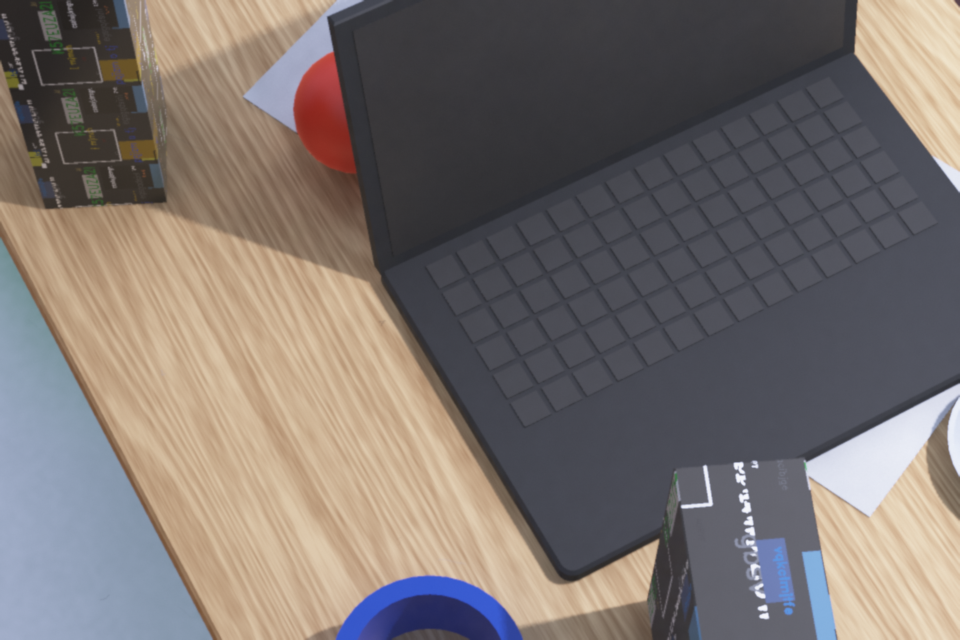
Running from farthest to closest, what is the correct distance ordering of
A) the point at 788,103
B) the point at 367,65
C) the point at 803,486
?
the point at 788,103 > the point at 367,65 > the point at 803,486

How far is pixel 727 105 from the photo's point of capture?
1.298m

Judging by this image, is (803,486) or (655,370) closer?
(803,486)

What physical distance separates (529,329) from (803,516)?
0.258 m

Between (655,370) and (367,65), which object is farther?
(655,370)

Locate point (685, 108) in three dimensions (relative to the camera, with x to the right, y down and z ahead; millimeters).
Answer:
(115, -119, 1280)

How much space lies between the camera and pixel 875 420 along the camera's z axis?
1.211m

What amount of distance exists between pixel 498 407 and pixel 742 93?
0.240 metres

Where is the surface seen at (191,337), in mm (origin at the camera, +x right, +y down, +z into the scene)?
(-157, 10, 1242)

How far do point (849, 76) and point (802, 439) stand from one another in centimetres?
23.5

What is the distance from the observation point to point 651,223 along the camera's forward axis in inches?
49.82

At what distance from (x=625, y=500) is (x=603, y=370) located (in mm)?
76

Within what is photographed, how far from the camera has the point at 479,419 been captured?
1.207 metres

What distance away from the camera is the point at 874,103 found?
1.305m

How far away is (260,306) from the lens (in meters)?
1.252

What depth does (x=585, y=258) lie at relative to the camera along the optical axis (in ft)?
4.115

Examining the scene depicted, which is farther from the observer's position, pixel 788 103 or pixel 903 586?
pixel 788 103

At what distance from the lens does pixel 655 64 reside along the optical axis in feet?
4.070

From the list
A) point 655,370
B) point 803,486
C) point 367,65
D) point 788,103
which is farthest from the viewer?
point 788,103

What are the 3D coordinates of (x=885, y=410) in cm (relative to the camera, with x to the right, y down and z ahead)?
(21.5, 4.8, 121.2)

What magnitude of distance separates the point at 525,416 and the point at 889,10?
0.351 m

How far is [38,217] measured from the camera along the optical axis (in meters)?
1.277

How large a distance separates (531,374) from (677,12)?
0.209 m
